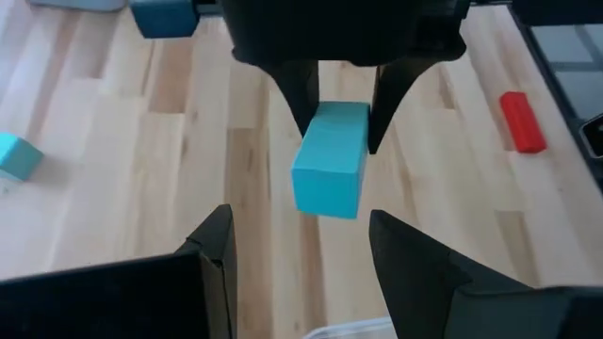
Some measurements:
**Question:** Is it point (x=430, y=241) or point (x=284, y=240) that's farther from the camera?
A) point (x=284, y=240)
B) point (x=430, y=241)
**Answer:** A

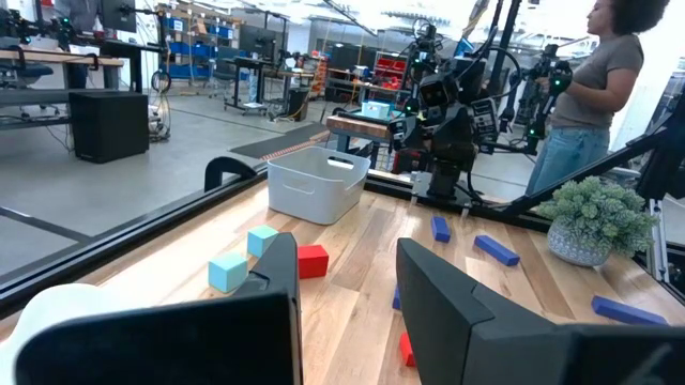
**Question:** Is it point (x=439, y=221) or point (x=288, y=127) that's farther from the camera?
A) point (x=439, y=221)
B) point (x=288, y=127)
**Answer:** B

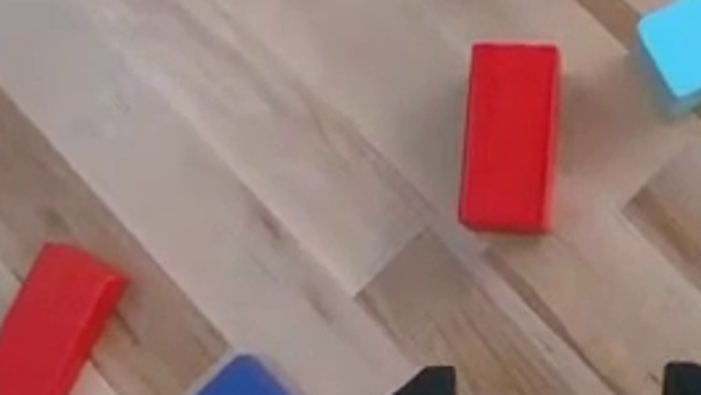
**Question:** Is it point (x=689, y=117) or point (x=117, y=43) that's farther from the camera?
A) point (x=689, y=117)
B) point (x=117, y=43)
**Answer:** B

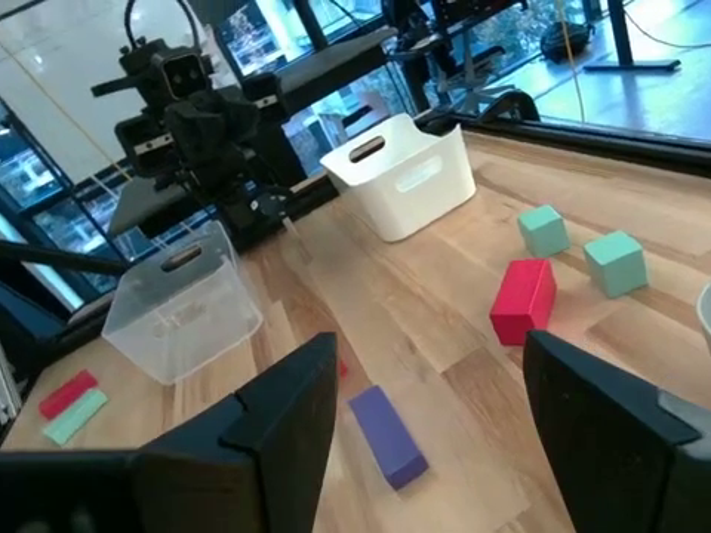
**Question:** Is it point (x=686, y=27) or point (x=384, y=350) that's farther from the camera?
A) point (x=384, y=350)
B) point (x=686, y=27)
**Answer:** B

